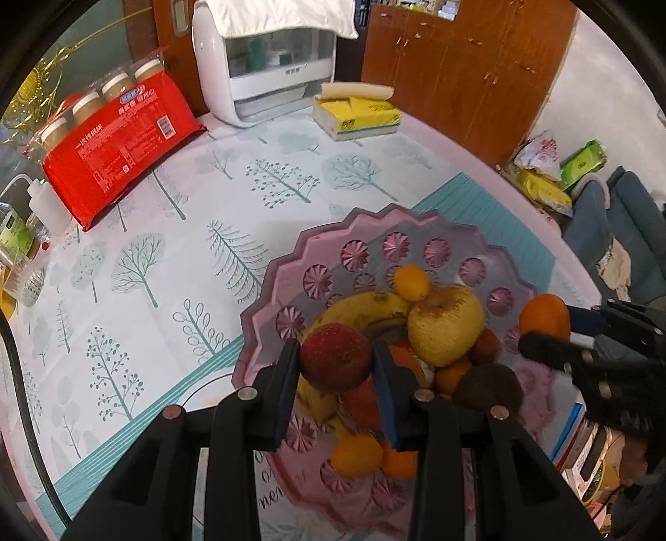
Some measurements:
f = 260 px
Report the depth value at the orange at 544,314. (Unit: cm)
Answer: 11.5 cm
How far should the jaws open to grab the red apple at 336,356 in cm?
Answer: 3.1 cm
